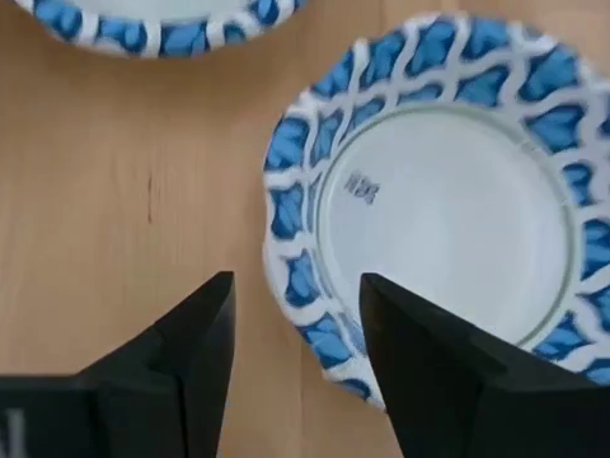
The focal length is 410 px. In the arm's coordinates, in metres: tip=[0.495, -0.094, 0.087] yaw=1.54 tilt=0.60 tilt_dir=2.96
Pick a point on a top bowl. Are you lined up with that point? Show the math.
Top bowl: pixel (151, 29)
Going straight down, the gripper lands at: (252, 312)
Gap right in the image ≈ -0.048 m
Gap up in the image ≈ 0.112 m
Image right, in the arm's axes = (cos(yaw), sin(yaw)) = (cos(1.54), sin(1.54)) = (0.031, 1.000)
Image up, in the arm's axes = (-sin(yaw), cos(yaw)) = (-1.000, 0.031)
Move = gap right × image right + gap up × image up = -0.048 × (0.031, 1.000) + 0.112 × (-1.000, 0.031) = (-0.113, -0.045) m
Target = tip + move = (0.495, -0.094) + (-0.113, -0.045) = (0.382, -0.139) m
Distance to move = √((-0.113)² + (-0.045)²) = 0.122 m
Lined up (within 0.02 m)? 0.122 ≥ 0.02, so no
